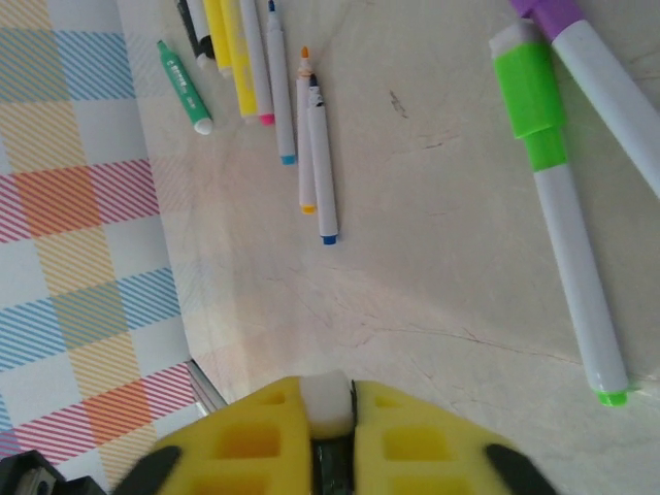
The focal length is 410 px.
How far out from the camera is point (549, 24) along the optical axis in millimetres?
106

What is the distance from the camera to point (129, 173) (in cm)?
59.9

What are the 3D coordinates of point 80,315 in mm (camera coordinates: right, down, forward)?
(-360, 97, 592)

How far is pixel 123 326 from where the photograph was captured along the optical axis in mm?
629

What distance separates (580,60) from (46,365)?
2.293 ft

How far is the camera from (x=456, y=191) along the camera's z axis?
0.508ft

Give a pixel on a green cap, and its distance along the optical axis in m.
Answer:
(531, 103), 0.113 m

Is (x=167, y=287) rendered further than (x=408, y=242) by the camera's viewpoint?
Yes

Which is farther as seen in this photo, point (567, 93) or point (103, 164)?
point (103, 164)

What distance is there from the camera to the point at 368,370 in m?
0.23

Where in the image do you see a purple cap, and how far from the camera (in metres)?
(562,21), 0.104 metres

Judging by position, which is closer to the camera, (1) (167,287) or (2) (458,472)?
(2) (458,472)

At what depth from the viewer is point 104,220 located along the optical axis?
58.9 centimetres

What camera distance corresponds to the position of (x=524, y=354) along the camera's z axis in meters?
0.15

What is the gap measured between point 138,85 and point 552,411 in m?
0.55

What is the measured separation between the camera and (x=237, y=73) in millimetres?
250

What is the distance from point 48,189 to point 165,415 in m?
0.41

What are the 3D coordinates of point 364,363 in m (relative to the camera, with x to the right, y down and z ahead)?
(0.023, 0.067, 0.237)

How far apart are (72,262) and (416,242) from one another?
56.4 cm
